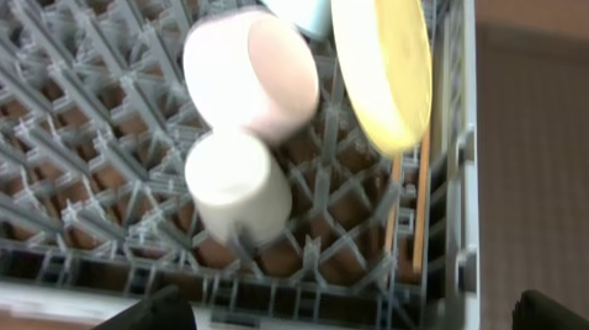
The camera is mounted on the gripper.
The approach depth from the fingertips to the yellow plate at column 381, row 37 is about 210 millimetres.
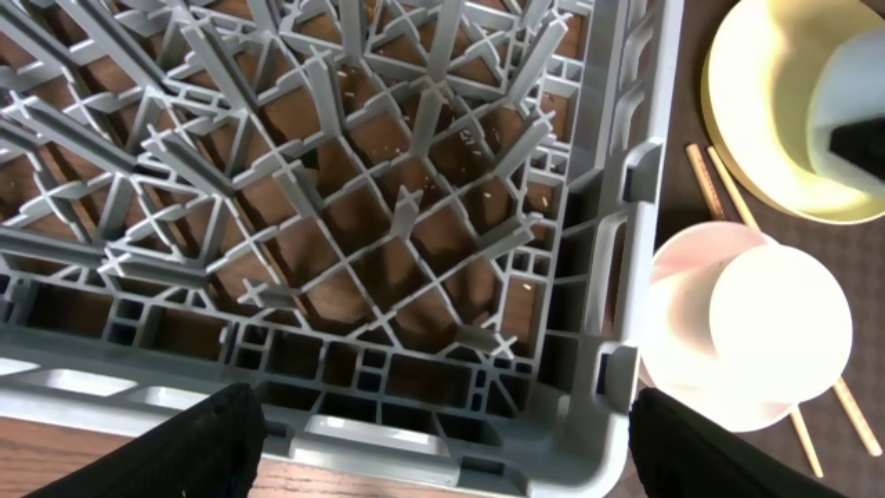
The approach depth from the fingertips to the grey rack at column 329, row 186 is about 194 millimetres.
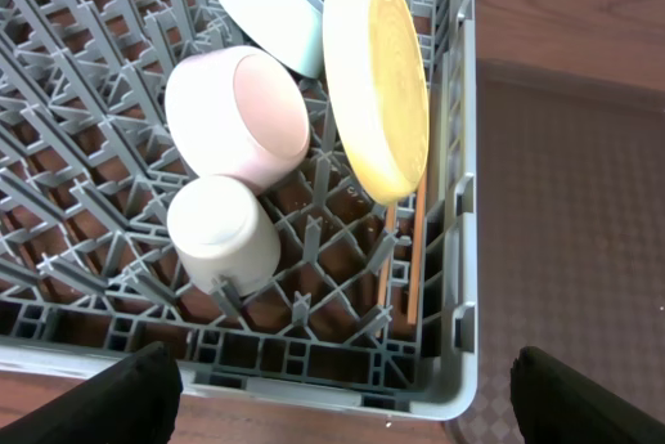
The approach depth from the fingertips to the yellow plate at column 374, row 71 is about 206 millimetres.
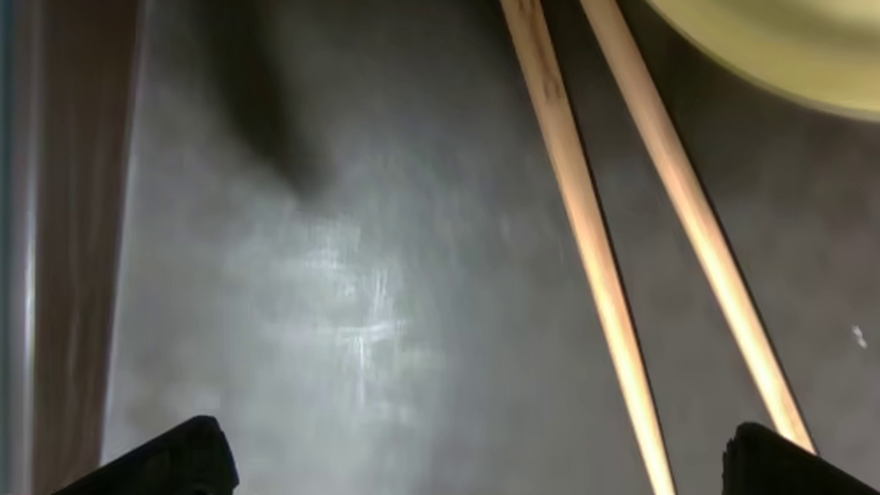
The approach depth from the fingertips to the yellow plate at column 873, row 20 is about 67 millimetres.
